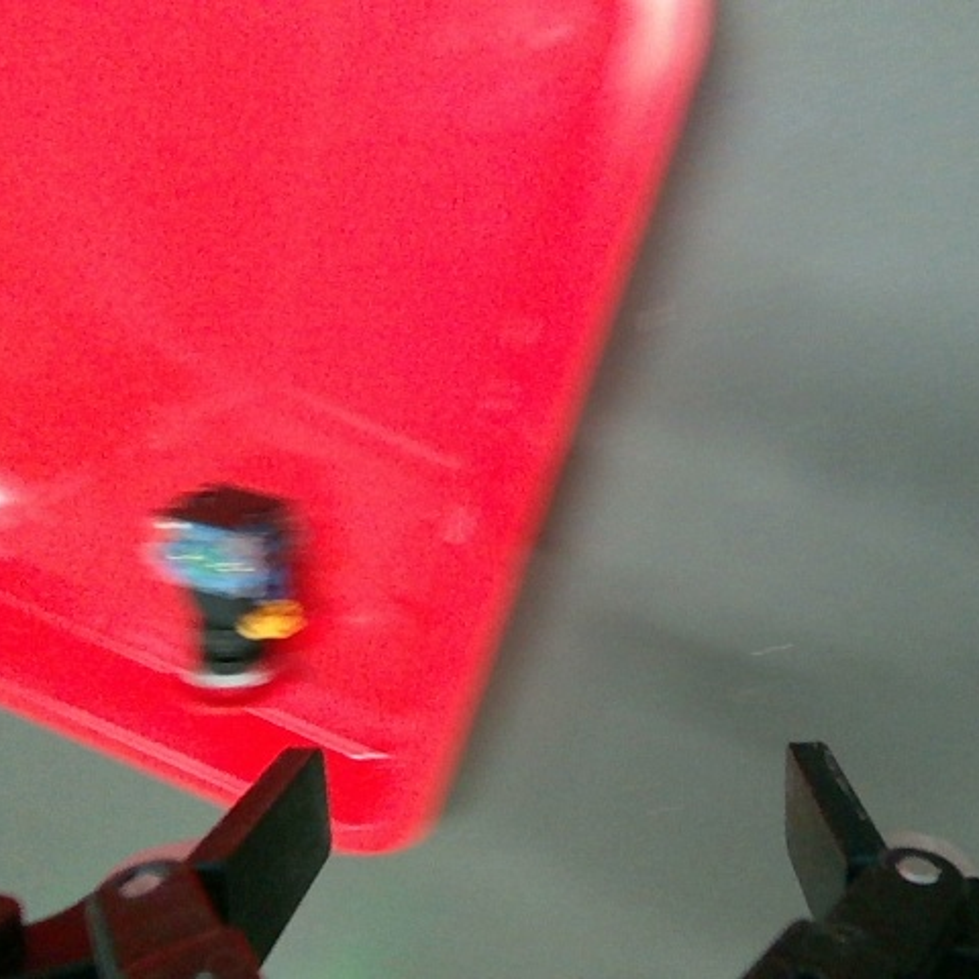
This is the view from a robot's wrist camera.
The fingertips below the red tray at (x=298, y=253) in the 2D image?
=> Yes
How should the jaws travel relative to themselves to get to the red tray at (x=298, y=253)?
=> Left by 8.3cm, up by 12.8cm, forward by 8.2cm
